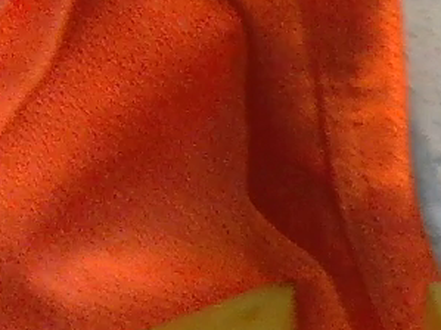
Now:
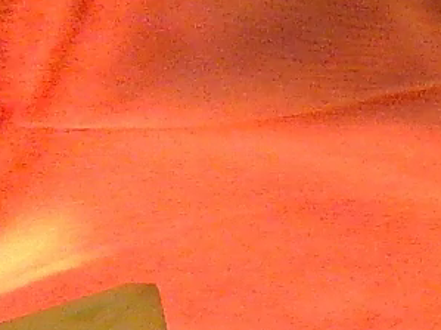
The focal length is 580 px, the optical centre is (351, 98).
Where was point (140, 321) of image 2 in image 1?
on the gripper
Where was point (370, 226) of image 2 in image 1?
out of view
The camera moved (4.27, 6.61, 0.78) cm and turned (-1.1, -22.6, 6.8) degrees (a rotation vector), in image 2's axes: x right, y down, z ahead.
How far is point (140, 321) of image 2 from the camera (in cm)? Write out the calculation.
Match in image 1: it moves with the camera, so can't triangulate
Depth by eye ≈ 8.5 cm
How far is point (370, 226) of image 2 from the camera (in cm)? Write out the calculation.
Match in image 1: out of view, so can't triangulate
Depth by eye ≈ 12.8 cm
